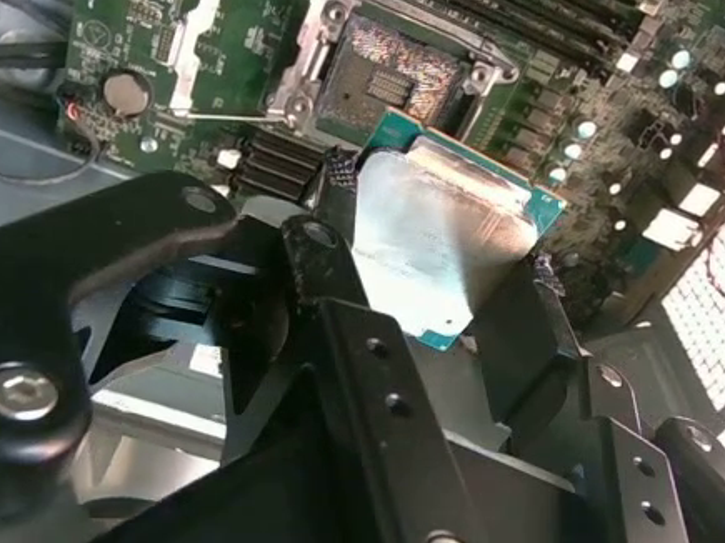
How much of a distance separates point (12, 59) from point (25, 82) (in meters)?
0.02

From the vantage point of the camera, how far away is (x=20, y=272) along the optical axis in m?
0.08

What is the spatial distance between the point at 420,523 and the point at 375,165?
0.293ft

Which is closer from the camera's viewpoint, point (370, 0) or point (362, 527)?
point (362, 527)

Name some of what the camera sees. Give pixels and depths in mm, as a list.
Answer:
- cpu cover [240, 39]: 300 mm

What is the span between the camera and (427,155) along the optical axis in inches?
5.57

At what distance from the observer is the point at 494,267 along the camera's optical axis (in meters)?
0.15

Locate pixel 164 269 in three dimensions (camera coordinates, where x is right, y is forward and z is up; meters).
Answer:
(-0.029, 0.099, 0.000)

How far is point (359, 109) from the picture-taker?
31.2cm

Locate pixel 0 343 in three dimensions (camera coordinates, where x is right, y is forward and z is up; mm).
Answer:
(-36, 67, -7)

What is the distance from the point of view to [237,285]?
0.11m

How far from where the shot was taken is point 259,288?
10.9 centimetres

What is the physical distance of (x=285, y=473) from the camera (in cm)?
7.1

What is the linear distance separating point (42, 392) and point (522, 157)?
0.934 ft

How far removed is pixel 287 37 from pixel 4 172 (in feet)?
0.47

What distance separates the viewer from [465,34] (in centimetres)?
29.2

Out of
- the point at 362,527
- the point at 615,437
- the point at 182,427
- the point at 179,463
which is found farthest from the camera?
the point at 179,463

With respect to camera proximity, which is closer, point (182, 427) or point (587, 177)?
point (182, 427)
